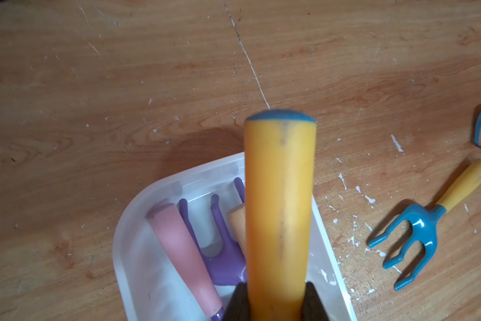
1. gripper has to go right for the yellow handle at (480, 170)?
yes
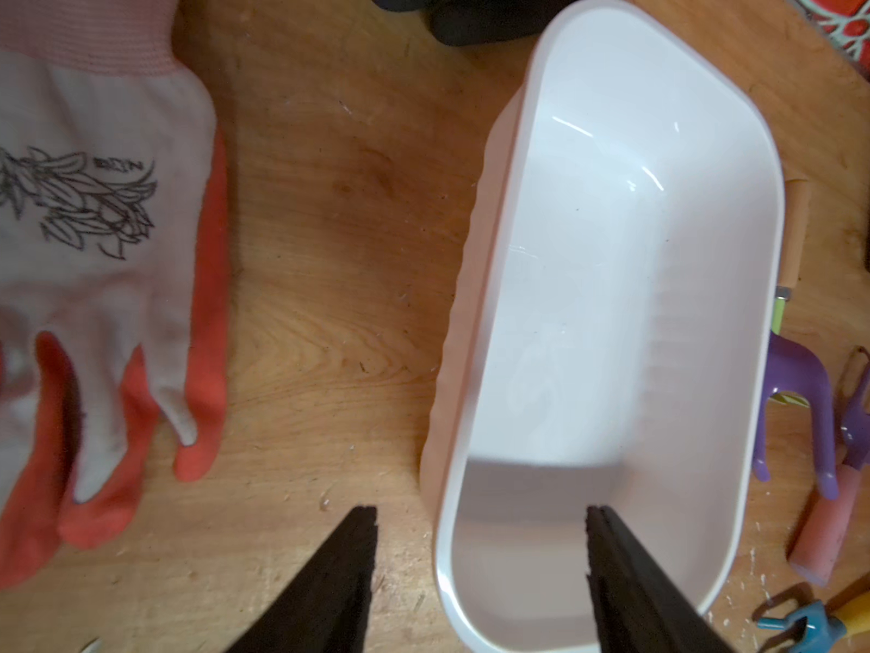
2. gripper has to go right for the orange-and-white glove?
no
